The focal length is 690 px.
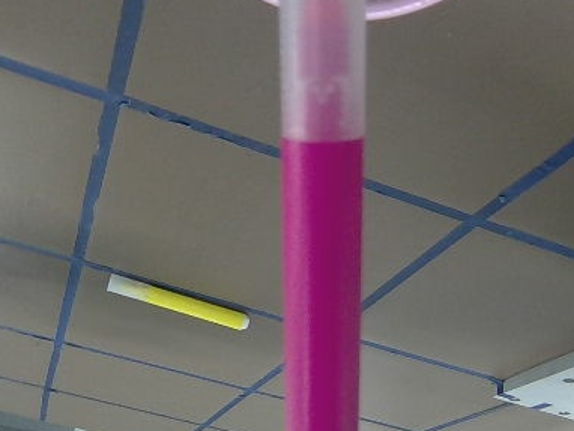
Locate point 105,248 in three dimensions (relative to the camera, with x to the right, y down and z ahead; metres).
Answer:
(-0.148, 0.027, 0.567)

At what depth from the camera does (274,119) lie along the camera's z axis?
39.6 centimetres

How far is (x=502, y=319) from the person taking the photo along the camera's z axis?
22.82 inches

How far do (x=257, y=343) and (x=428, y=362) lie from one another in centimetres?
17.3

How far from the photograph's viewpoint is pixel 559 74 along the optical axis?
0.337 metres

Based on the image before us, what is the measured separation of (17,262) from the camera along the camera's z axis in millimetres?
615

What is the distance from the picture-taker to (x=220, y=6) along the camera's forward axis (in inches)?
13.02

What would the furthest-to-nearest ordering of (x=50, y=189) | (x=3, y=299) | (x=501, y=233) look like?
(x=3, y=299) > (x=50, y=189) > (x=501, y=233)

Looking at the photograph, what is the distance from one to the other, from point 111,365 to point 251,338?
237mm

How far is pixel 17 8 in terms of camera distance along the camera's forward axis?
0.348 metres

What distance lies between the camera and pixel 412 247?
0.498 meters

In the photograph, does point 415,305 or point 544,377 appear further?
point 544,377

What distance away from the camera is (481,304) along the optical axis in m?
0.560

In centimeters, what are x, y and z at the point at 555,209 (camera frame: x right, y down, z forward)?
(16.6, -0.4, 43.3)

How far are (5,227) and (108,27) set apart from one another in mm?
269

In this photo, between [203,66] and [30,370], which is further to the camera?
[30,370]

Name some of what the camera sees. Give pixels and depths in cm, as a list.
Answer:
- pen (323, 344): 13.0 cm

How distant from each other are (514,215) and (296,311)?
347mm
